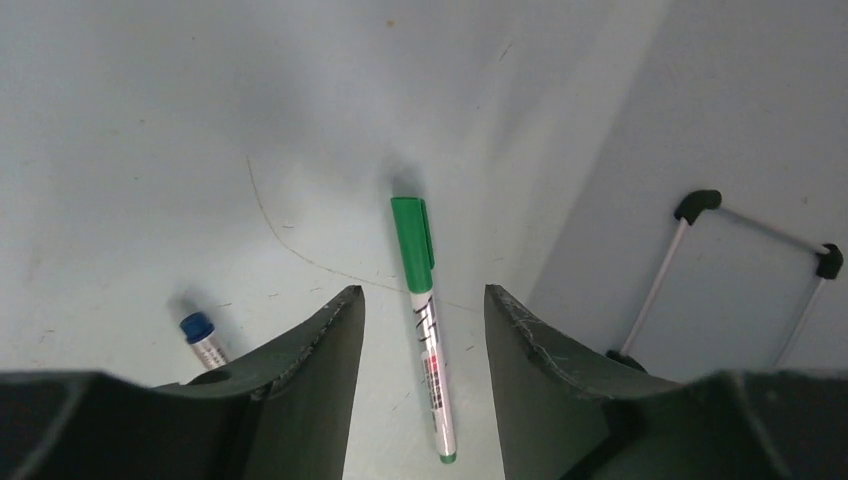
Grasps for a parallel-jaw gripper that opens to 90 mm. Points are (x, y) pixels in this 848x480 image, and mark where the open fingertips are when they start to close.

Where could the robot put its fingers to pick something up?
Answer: [[141, 352], [260, 316]]

